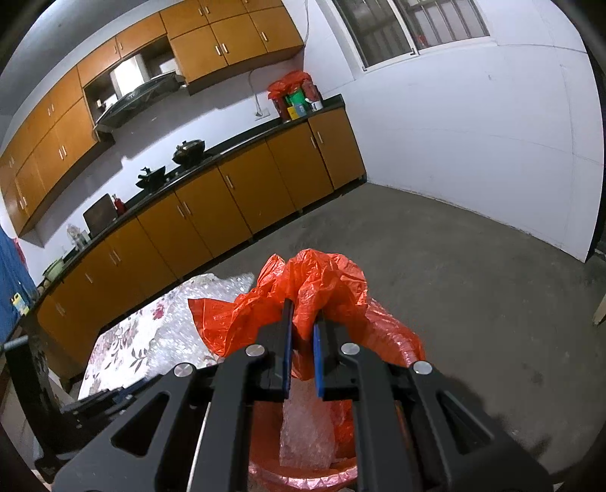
Prompt: Is the spot at (x=143, y=223) at less than 0.89 m from the camera? Write 1 for yes and 0 for no.
Response: 0

Prompt: What's the range from the camera to the spot at (x=291, y=155)? Tell me briefly.
Response: Roughly 1.7 m from the viewpoint.

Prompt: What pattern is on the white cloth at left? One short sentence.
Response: It has a floral pattern.

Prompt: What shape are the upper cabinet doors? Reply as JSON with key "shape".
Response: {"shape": "rectangular"}

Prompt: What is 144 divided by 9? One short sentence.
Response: 144 divided by 9 is 16.

Prompt: Which of the spot at (x=153, y=104) and the bin seen at (x=398, y=341) is the camera farther from? Tell me briefly.
Response: The spot at (x=153, y=104), by depth.

Prompt: Can you tell how much farther the camera is from the spot at (x=251, y=108) than from the spot at (x=330, y=329)? Answer in a sentence.
Response: The spot at (x=251, y=108) is farther by 1.9 m.

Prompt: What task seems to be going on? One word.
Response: Bagging

